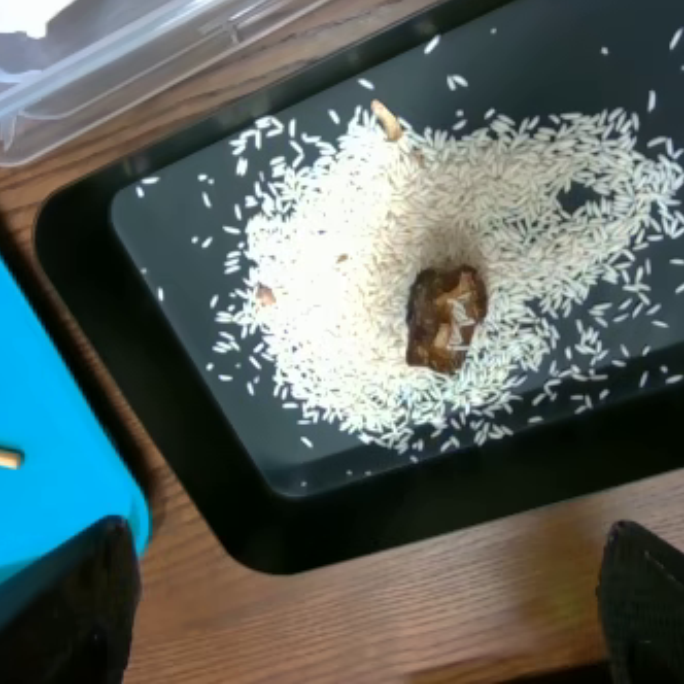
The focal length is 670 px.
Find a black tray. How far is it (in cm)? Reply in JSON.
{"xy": [303, 507], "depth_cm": 32.3}
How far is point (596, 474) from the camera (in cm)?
27.3
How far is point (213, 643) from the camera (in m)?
0.375
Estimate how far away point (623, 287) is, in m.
0.265
